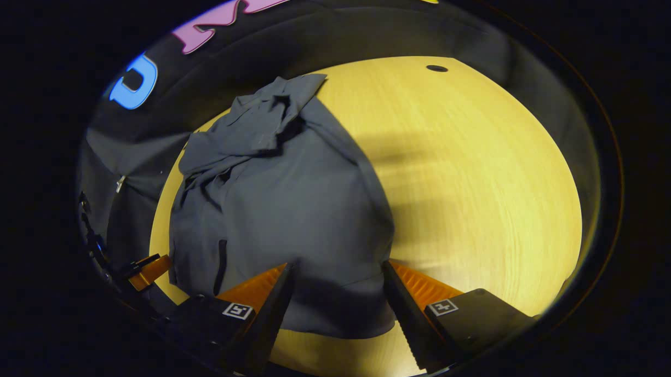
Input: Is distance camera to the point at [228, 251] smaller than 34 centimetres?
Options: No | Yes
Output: Yes
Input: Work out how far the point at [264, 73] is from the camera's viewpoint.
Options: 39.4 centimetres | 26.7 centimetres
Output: 39.4 centimetres
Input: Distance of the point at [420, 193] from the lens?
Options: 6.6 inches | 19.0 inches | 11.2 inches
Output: 6.6 inches
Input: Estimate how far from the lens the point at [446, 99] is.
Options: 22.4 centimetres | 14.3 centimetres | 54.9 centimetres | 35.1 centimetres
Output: 22.4 centimetres
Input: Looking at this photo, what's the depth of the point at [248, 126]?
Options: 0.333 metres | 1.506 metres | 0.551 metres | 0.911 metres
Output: 0.333 metres
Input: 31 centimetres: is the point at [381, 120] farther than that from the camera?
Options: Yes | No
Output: No
